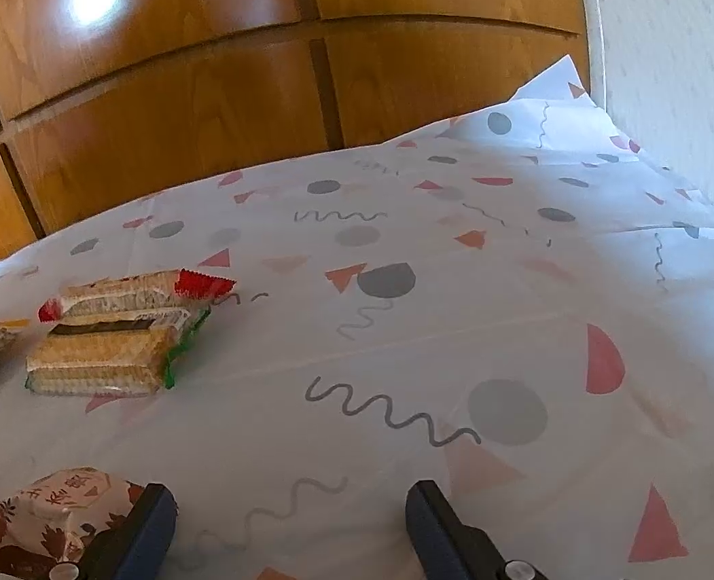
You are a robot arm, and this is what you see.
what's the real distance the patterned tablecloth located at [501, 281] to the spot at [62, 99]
about 48.2 centimeters
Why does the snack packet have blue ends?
No packet has blue ends; they're red or green.
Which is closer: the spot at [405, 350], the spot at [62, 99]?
the spot at [405, 350]
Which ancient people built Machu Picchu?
Machu Picchu was built by the Inca.
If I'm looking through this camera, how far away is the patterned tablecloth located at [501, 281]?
about 21.5 centimeters
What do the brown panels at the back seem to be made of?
They seem to be made of wood.
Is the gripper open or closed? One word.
Open
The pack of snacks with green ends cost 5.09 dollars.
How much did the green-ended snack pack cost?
The green-ended snack pack cost 5.09 dollars.
